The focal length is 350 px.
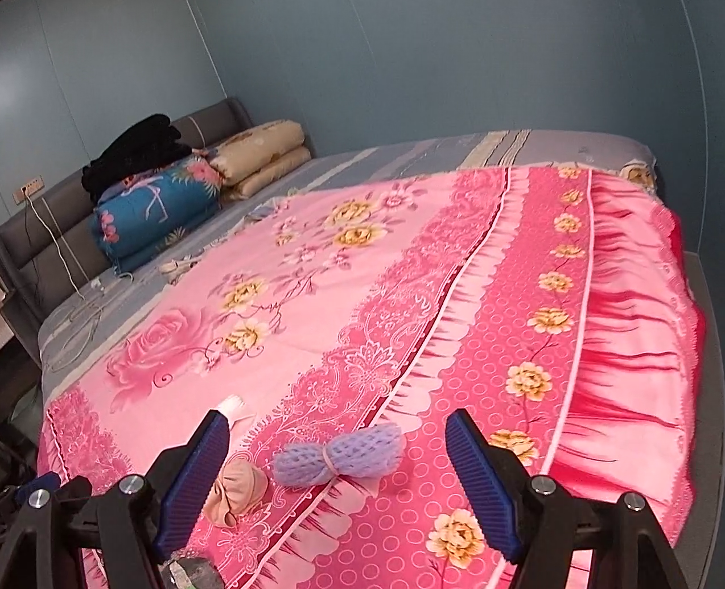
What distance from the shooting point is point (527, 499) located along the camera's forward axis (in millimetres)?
70

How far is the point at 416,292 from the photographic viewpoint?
1.633 feet

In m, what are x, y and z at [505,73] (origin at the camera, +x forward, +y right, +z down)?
(1.147, 0.602, -0.921)

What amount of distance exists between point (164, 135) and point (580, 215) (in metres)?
1.70

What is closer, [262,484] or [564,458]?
[564,458]

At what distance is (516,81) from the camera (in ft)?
3.74

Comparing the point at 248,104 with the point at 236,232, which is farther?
the point at 248,104

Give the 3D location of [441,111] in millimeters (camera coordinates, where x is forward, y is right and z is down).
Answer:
(1440, 374, -853)

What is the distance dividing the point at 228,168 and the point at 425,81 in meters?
1.03

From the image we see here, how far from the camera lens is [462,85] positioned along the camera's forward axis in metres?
1.29

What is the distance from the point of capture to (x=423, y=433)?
321mm

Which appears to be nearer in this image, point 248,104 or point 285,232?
point 285,232

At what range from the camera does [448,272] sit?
0.51 meters

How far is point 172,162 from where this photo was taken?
1.40m

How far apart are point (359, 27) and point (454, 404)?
1.75m

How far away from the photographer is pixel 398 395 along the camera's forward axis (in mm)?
372

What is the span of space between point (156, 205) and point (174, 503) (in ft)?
4.99

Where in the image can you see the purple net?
[340,456]
